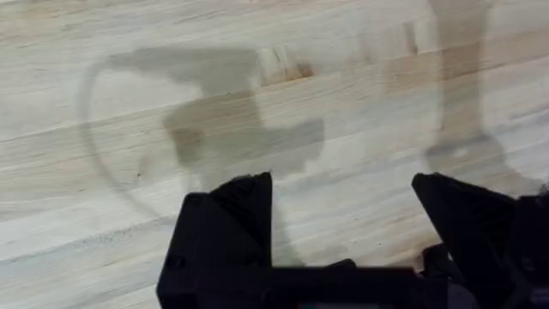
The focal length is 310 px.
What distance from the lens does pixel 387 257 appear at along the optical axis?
1.695 ft

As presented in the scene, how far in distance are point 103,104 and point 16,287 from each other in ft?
0.833

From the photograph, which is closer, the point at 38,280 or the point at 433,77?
the point at 38,280

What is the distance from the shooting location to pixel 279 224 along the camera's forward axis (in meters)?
0.457

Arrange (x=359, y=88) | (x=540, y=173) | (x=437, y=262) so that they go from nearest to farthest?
1. (x=359, y=88)
2. (x=437, y=262)
3. (x=540, y=173)

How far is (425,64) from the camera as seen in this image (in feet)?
1.517

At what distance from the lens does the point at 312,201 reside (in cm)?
46.3

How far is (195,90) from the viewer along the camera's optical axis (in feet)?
1.283

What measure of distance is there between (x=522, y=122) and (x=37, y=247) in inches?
29.46

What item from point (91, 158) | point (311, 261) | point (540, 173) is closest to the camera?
point (91, 158)

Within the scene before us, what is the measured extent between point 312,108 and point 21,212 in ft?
1.261

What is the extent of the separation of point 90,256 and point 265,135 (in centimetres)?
27.5

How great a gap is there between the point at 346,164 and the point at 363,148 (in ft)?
0.117

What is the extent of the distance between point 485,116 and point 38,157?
0.639m

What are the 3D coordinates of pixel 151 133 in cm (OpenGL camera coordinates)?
(-15.0, 3.0, -38.9)

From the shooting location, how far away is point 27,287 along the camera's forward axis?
1.281ft

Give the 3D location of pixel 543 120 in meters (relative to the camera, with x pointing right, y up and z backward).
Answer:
(0.469, 0.064, -0.540)

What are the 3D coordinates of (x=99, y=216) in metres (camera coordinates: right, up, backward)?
(-0.218, -0.074, -0.394)

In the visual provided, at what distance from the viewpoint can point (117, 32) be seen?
1.174 feet

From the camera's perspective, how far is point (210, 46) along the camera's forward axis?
0.385 meters

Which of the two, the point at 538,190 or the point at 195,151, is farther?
the point at 538,190

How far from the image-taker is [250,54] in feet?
1.306
